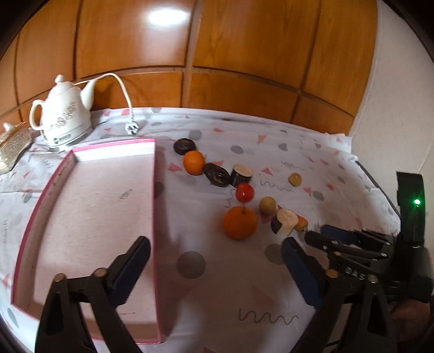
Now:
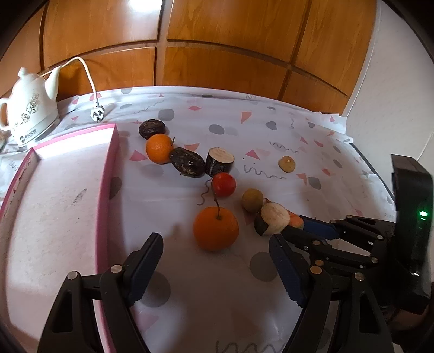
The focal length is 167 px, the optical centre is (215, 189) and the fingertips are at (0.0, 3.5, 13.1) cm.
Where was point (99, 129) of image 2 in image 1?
[139, 142]
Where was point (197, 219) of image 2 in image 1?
[227, 214]
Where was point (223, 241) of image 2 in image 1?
[246, 232]
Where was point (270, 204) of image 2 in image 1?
[282, 209]
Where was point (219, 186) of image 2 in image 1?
[243, 192]
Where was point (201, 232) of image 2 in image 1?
[230, 224]
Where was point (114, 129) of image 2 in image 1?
[154, 143]
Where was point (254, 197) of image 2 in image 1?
[269, 203]
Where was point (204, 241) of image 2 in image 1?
[231, 232]
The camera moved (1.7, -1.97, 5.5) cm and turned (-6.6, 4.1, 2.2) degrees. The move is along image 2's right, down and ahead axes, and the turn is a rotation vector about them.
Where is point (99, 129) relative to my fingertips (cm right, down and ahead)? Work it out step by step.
Same point in image 1: (139, 142)
Lens distortion: too large to triangulate
Depth ≈ 20.0 cm
Right of the camera ≈ -17.9 cm
Down from the camera ≈ -9.2 cm
From the fingertips = (right, down, depth) − fingertips = (-17.9, -9.2, 20.0) − (0.0, 3.5, 13.1) = (-17.9, -12.7, 6.9) cm
If I closed now, would that point be between the fingertips? no
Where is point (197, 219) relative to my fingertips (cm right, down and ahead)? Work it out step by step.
Same point in image 1: (227, 214)
Lens distortion: small
Corrected for the turn = (227, 214) rotated by (6.6, -4.1, -2.2) degrees = (216, 194)
Shift in y = 194 − 219 = -25 px
Pixels from centre = 194 − 189 = 5 px
Depth = (focal length × move down − pixels from centre × move ahead) / shift = (167 × (-1.97) − 5 × 5.5) / (-25) = (-328.99 − 27.5) / (-25) = -356.49 / (-25) = 14.3 cm
Right of the camera = (x − centre x) × depth / focal length = (197 − 215) × 14.3 / 167 = -1.5 cm
Down from the camera = (y − centre y) × depth / focal length = (219 − 189) × 14.3 / 167 = 2.6 cm
From the fingertips = (right, down, depth) − fingertips = (-1.5, 2.6, 14.3) − (0.0, 3.5, 13.1) = (-1.5, -0.9, 1.2) cm
If I closed now, would that point be between the fingertips? maybe
